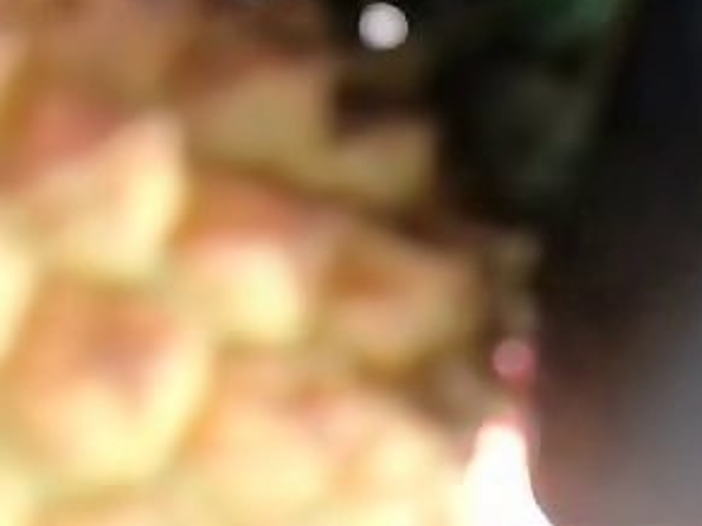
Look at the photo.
Query: Does the spot at column 317, row 310 sit beyond the 10 cm mark from the camera?
Result: No
Query: Depth to the spot at column 447, row 199, please. (in cm) Number only.
Result: 7.2
Query: How far is the spot at column 240, row 382 from me, looking through this camera? (in cm) Number only.
Result: 6.8
Query: Report the depth value at the spot at column 363, row 367. (in cm) Number only.
Result: 6.9
Query: Tell me how far into the scene the spot at column 461, row 425 sits, measured from the camera. (in cm) Number only.
Result: 7.3
Query: Camera distance of the spot at column 336, row 230? (in cm) Number only.
Result: 6.8
Query: Distance of the spot at column 317, row 310 relative to the spot at column 447, row 199? (in cm) Number only.
Result: 1.7
